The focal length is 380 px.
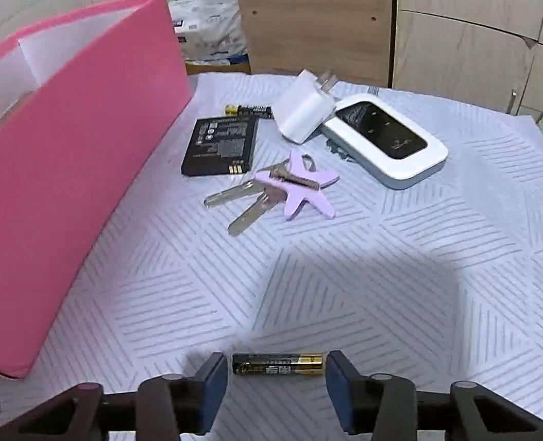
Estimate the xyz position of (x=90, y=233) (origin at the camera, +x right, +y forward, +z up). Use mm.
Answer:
(-120, 235, -5)

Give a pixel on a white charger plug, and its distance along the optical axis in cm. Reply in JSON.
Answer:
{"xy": [305, 106], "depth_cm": 26.3}

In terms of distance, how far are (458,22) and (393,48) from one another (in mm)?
216

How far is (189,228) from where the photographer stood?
0.242 m

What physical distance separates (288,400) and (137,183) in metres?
0.191

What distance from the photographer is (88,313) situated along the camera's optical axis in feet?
0.682

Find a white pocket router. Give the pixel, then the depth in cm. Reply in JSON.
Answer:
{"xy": [388, 140], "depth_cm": 25.9}

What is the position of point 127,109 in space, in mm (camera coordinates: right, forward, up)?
(-102, 256, 82)

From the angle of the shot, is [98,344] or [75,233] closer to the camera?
[98,344]

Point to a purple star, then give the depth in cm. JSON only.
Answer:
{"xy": [305, 186], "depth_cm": 24.2}

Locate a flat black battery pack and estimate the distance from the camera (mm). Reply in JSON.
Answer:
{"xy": [220, 145], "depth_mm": 280}

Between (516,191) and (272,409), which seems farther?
(516,191)

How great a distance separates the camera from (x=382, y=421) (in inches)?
2.70

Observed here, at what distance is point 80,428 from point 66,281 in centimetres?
17.6

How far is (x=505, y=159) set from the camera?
25.9 centimetres

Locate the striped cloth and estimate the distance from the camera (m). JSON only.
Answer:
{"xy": [383, 279], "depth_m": 0.203}

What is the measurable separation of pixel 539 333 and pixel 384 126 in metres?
0.176

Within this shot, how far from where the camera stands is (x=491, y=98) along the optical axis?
947 millimetres

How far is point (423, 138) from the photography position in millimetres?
260

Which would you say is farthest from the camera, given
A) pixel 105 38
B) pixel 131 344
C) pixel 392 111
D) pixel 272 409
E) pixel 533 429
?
pixel 392 111

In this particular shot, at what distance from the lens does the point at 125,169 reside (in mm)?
267

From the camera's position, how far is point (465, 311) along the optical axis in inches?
7.24
